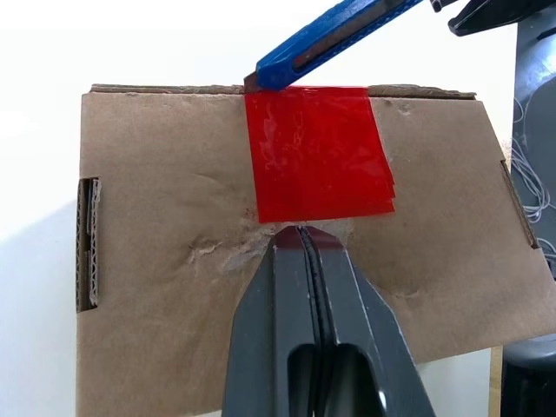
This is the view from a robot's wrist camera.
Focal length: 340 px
distance point <182, 350> and point <238, 108>
Report lengths in cm. Just the number. 7.5
Seen from the camera, which is farther off, point <281, 277> or point <238, 108>? point <238, 108>
Which of point <23, 242> and point <109, 261> is at the front, depth-wise? point <109, 261>
Quick check: how far is point <193, 366> from point <281, 277> (cm)? Just the number. 3.4
What's the straight distance from point <23, 242> over to point <109, 261> (cm)? Just the number. 7.2
